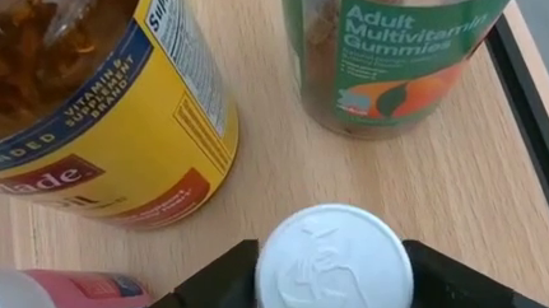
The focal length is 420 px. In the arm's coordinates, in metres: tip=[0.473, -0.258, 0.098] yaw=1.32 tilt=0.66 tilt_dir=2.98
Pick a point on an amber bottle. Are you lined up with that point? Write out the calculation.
Amber bottle: pixel (45, 80)
Spot straight below the gripper: (336, 255)
Offset right in the image ~ -0.049 m
Offset up in the image ~ 0.022 m
Image right, in the arm's axes = (cos(yaw), sin(yaw)) = (cos(1.32), sin(1.32)) = (0.248, 0.969)
Image up, in the arm's axes = (-sin(yaw), cos(yaw)) = (-0.969, 0.248)
Move = offset right * image right + offset up * image up = -0.049 * (0.248, 0.969) + 0.022 * (-0.969, 0.248) = (-0.033, -0.042) m
Target = tip + move = (0.473, -0.258) + (-0.033, -0.042) = (0.440, -0.300) m
Length of the move = sqrt((-0.033)**2 + (-0.042)**2) = 0.053 m
Lined up (within 0.02 m)? 0.053 >= 0.02, so no
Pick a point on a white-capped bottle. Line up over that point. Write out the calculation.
White-capped bottle: pixel (334, 280)
Spot straight below the gripper: (336, 255)
Offset right in the image ~ -0.001 m
Offset up in the image ~ -0.008 m
Image right, in the arm's axes = (cos(yaw), sin(yaw)) = (cos(1.32), sin(1.32)) = (0.248, 0.969)
Image up, in the arm's axes = (-sin(yaw), cos(yaw)) = (-0.969, 0.248)
Move = offset right * image right + offset up * image up = -0.001 * (0.248, 0.969) + (-0.008) * (-0.969, 0.248) = (0.008, -0.003) m
Target = tip + move = (0.473, -0.258) + (0.008, -0.003) = (0.481, -0.261) m
Length of the move = sqrt(0.008**2 + (-0.003)**2) = 0.009 m
Already lined up (within 0.02 m)? 0.009 < 0.02, so yes
